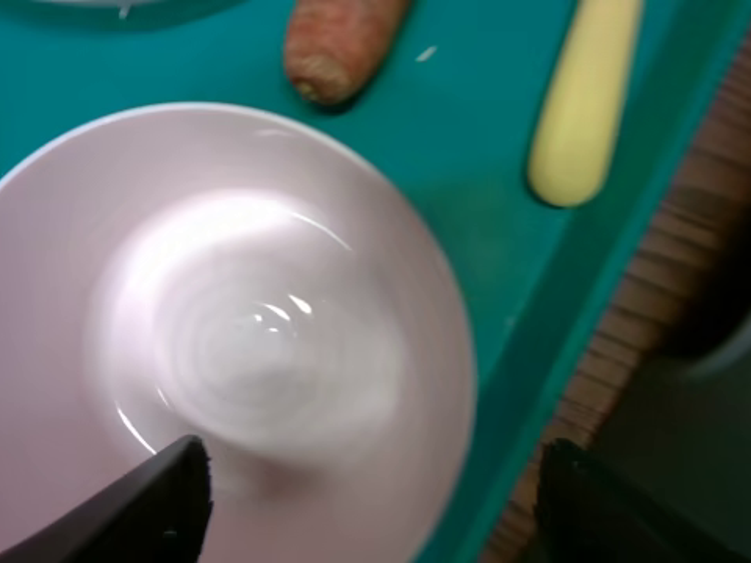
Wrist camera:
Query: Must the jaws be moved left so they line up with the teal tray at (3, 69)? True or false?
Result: True.
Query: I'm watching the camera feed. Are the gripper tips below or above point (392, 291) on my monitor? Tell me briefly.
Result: In the picture, the gripper tips are below point (392, 291).
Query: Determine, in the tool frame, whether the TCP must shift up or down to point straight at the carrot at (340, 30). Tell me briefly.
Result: Move up.
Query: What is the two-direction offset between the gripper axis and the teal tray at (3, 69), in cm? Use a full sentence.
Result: It's 11.6 centimetres to the left and 6.5 centimetres up in the gripper's frame.
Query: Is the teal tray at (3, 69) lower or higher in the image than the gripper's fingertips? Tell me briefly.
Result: In the image, the teal tray at (3, 69) appears higher than the gripper's fingertips.
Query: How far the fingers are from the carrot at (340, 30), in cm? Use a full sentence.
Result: From the fingertips, the distance to the carrot at (340, 30) comes to 10.3 centimetres.
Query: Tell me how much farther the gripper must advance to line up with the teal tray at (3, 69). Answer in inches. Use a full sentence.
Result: The remaining forward travel before the fingers are even with the teal tray at (3, 69) is 3.8 inches.
